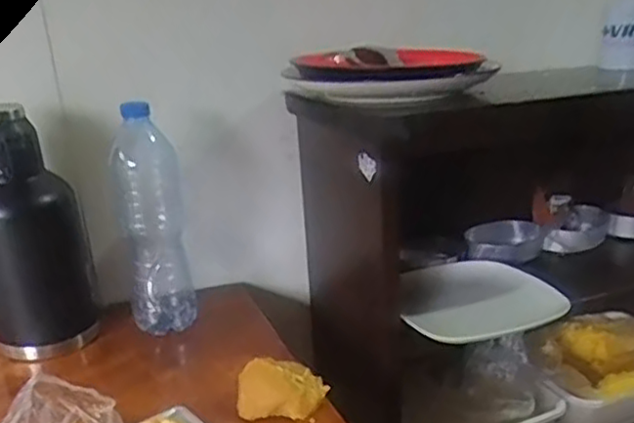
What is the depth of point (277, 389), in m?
0.672
